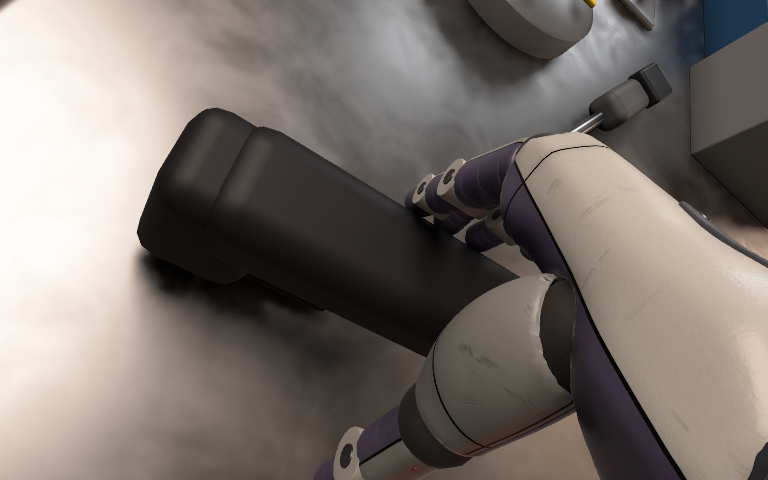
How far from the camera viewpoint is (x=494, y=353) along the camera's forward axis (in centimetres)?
9.8

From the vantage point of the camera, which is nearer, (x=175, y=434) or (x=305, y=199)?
(x=305, y=199)

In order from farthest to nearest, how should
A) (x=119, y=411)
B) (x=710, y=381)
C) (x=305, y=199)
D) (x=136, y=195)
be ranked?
(x=136, y=195)
(x=119, y=411)
(x=305, y=199)
(x=710, y=381)

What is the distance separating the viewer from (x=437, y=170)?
37.5 centimetres

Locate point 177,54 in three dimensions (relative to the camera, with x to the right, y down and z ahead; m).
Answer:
(-0.120, -0.108, 0.292)

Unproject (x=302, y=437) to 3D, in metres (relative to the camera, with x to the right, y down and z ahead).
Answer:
(-0.042, 0.102, 0.258)

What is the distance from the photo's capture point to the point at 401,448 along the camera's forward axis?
0.413 feet

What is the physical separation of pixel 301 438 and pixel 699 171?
23.49 inches

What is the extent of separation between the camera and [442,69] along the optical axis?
1.371 ft

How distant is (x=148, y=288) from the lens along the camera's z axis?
0.242m

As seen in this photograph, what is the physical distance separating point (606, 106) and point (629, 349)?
1.578 feet

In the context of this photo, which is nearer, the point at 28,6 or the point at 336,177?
the point at 336,177

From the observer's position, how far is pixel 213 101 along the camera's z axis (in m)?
0.294

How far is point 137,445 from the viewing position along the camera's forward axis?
219 millimetres

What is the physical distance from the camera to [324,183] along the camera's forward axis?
0.192m

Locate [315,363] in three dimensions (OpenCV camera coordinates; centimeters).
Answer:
(-3.8, 6.8, 27.5)

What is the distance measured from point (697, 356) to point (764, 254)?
728 millimetres

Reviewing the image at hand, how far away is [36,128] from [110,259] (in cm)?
7.2

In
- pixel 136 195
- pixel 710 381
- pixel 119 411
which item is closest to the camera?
pixel 710 381

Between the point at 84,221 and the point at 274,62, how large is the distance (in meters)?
0.157

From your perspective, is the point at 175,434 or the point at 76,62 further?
the point at 76,62

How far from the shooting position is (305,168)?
0.189 m

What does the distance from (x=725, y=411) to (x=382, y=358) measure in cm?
24.3
